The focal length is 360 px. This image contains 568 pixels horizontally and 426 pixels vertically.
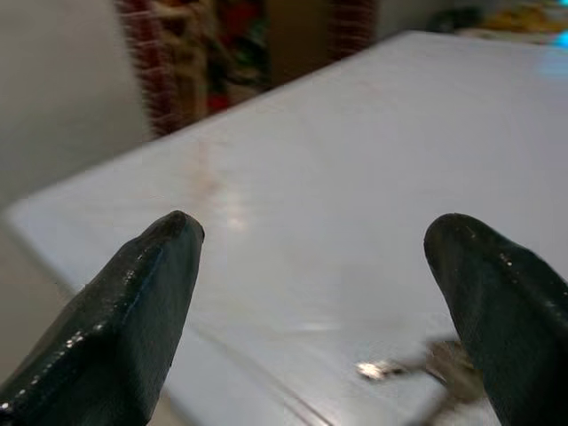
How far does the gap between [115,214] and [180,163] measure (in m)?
0.08

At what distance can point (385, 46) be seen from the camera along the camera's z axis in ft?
2.75

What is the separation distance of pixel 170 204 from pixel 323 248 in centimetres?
12.7

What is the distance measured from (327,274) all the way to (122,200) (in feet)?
0.59

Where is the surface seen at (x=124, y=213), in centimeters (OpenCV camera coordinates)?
(-12.1, 0.3, 27.3)

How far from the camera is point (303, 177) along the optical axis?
0.30 m

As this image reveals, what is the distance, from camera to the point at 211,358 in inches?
6.70

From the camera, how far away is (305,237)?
237 mm

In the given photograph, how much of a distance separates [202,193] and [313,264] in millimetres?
120

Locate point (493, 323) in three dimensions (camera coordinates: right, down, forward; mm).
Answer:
(43, 23, 73)

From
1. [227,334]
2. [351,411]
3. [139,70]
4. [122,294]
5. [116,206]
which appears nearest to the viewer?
[122,294]

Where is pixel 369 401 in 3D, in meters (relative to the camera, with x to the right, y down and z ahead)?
(0.036, 0.080, 0.149)

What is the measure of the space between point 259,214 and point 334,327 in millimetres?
107

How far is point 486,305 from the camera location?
74mm

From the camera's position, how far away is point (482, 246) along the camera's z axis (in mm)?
79

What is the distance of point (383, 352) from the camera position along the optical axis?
16.6cm

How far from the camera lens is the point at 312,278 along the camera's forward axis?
0.21 meters

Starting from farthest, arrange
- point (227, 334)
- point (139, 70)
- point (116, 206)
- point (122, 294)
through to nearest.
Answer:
point (139, 70) → point (116, 206) → point (227, 334) → point (122, 294)

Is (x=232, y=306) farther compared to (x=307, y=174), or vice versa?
(x=307, y=174)

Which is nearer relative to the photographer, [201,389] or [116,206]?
[201,389]

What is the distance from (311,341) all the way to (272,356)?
0.02 meters

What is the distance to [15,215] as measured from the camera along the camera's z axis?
0.28 m

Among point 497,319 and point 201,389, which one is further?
point 201,389
